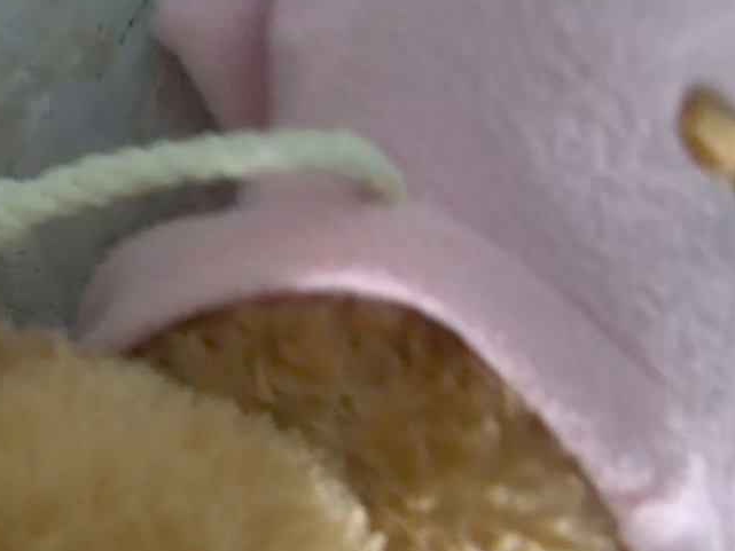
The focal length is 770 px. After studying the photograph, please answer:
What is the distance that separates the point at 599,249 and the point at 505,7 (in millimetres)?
31

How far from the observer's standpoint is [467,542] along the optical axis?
0.096 meters

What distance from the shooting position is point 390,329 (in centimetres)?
9.9

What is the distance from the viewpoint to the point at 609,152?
109mm

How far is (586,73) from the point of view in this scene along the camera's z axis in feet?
0.358

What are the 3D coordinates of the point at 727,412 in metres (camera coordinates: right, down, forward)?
(0.042, 0.017, 0.113)

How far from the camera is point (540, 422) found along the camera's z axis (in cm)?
9.9

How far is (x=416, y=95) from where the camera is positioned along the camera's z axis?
0.109 meters

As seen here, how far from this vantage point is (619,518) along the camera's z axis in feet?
0.327

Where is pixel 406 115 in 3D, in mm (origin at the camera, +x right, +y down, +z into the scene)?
(3, -19, 109)

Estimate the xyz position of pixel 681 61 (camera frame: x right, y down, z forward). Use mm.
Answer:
(36, -24, 114)

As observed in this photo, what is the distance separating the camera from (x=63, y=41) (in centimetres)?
11.6

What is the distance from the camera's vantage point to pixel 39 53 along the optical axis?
0.113 metres
